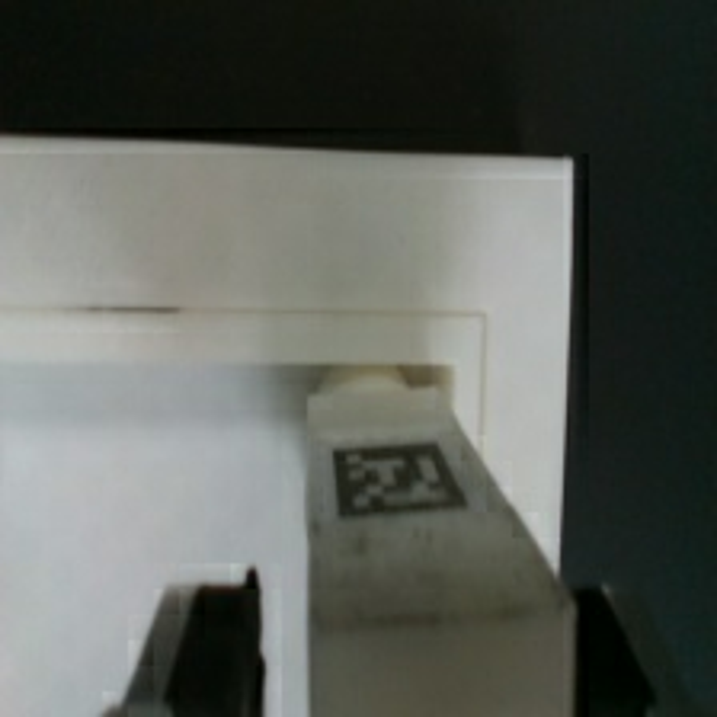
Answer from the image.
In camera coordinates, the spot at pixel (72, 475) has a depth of 13.8 centimetres.
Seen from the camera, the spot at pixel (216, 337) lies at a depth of 11.3 centimetres.
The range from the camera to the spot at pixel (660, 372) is 15.5 centimetres.
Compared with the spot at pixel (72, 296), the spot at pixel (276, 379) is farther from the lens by 3.1 centimetres.
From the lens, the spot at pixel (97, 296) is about 11.0 centimetres away.
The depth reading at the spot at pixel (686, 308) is 15.4 centimetres.
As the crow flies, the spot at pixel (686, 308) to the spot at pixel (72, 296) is 16.7 centimetres.
